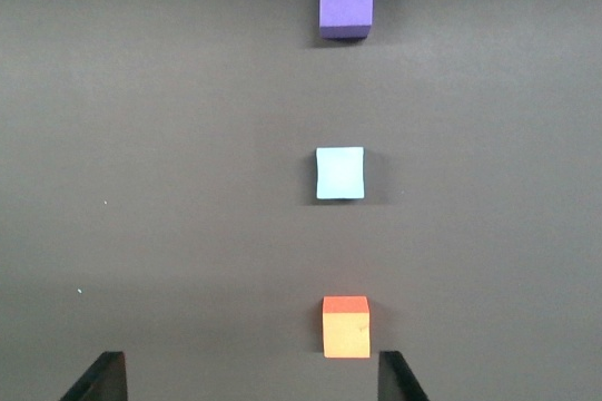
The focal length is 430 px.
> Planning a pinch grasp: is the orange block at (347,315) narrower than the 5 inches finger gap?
Yes
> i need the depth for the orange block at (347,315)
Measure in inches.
22.0
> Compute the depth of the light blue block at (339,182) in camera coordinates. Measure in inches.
21.2
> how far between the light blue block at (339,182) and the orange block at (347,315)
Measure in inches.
6.8
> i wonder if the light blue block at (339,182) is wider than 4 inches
No
